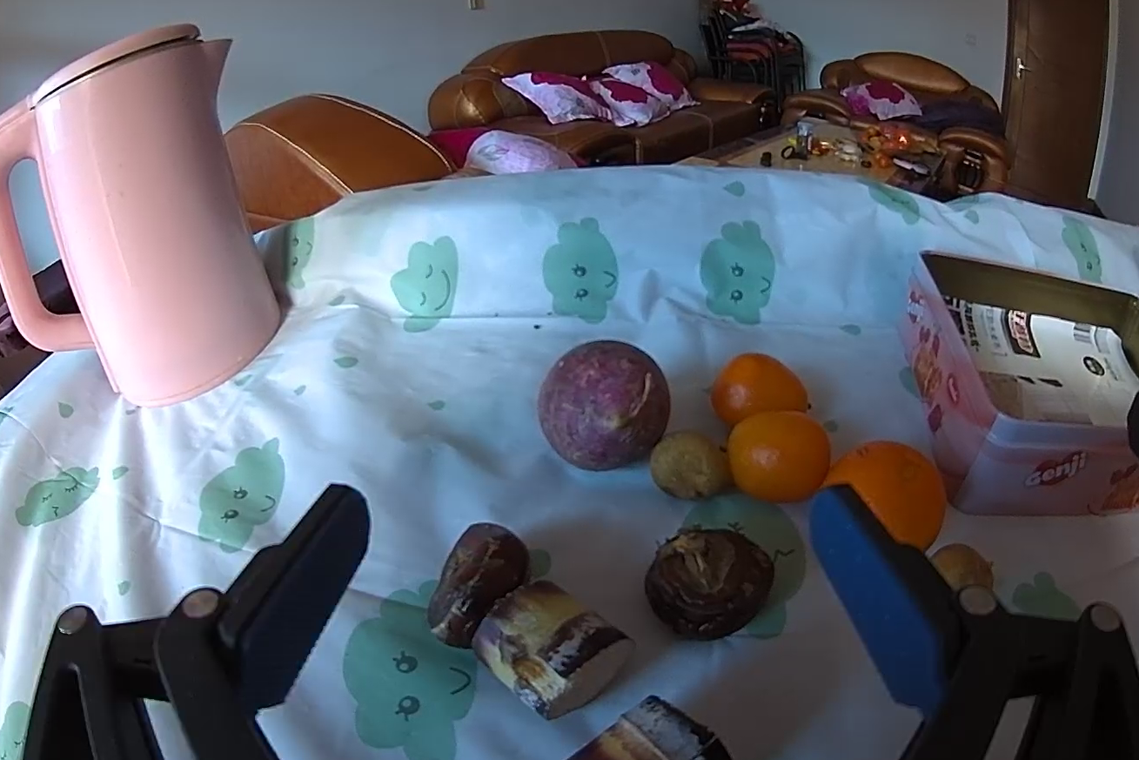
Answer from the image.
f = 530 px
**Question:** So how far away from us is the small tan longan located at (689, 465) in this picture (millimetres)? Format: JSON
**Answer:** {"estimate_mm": 184}

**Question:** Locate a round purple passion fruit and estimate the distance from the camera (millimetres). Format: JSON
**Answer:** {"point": [603, 404], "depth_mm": 184}

